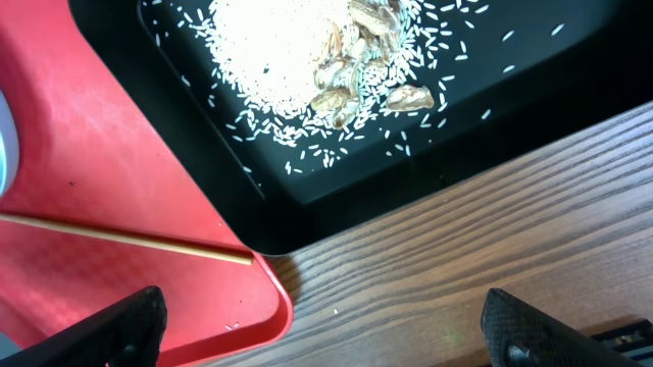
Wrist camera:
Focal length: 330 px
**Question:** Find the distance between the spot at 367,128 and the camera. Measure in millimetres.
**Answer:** Around 210mm.

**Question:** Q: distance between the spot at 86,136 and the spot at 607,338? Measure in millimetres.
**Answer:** Around 427mm.

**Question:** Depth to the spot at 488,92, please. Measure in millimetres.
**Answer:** Around 193mm.

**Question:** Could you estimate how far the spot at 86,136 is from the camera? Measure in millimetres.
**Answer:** Around 237mm.

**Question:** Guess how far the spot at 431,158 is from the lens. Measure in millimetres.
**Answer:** Around 208mm.

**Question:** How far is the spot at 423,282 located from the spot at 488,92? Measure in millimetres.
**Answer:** Around 149mm.

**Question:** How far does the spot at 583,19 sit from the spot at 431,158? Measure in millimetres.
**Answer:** Around 105mm.

